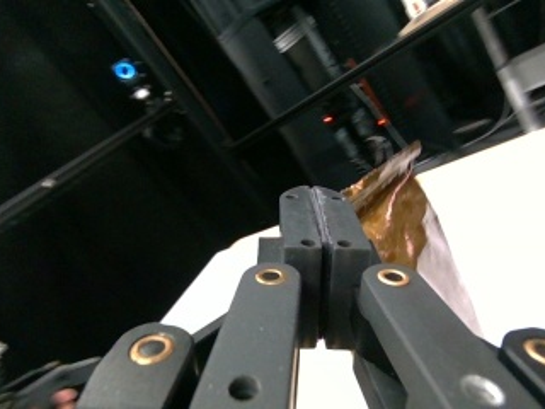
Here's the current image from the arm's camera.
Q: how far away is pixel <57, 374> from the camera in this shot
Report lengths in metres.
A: 0.419 m
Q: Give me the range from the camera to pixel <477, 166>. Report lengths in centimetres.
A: 44.2 cm
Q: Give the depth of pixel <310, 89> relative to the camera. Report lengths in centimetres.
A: 216.6 cm
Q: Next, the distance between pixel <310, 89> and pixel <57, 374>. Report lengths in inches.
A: 79.0 in
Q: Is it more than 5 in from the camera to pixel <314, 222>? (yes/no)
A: no
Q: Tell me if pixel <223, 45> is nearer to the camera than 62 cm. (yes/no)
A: no
